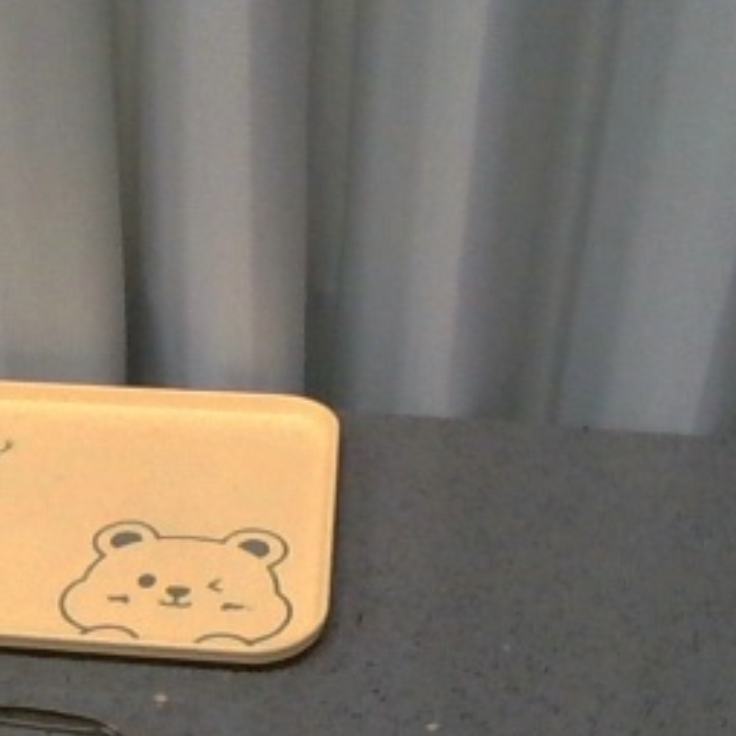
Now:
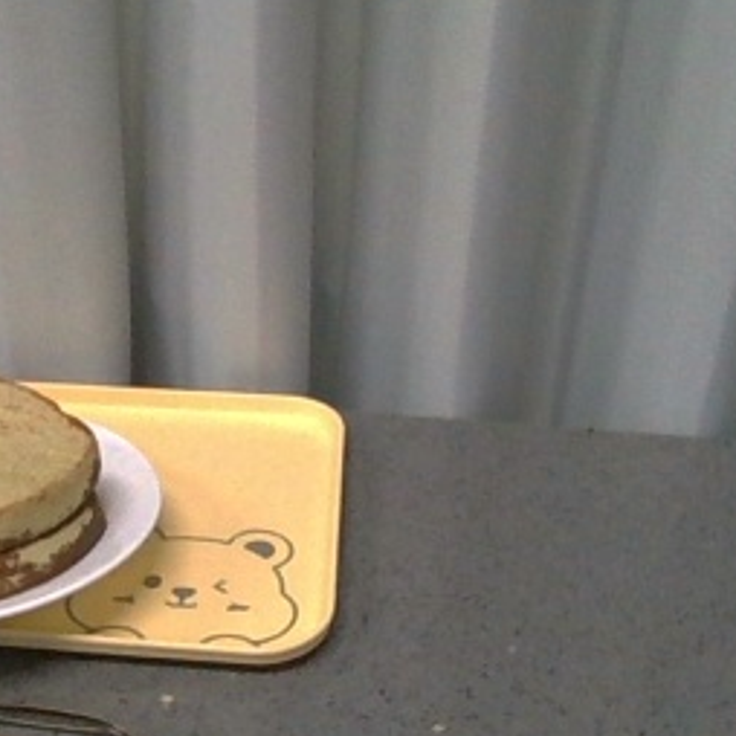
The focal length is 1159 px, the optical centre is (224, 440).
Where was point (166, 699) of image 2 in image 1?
[160, 698]
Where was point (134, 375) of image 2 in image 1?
[129, 375]
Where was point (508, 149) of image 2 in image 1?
[502, 147]
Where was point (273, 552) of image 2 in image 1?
[268, 551]
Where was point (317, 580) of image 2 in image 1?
[311, 579]
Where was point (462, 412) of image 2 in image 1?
[457, 411]
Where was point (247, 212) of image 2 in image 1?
[242, 212]
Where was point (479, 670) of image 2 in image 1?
[473, 669]
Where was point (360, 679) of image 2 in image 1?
[354, 678]
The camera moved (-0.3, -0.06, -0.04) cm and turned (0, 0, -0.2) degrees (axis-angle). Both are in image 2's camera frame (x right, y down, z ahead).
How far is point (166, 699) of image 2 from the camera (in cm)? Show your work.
Same point in image 1: (160, 698)
Lens distortion: small
Corrected for the turn = (160, 698) rotated by (0, 0, 0.2) degrees = (159, 698)
Parallax in x = 159 - 166 = -7 px, too small to triangulate
Depth by eye ≈ 49.2 cm
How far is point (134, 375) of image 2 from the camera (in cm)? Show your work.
Same point in image 1: (129, 375)
Lens distortion: small
Corrected for the turn = (129, 375) rotated by (0, 0, 0.2) degrees = (129, 375)
Parallax in x = 129 - 134 = -5 px, too small to triangulate
Depth by eye ≈ 75.4 cm
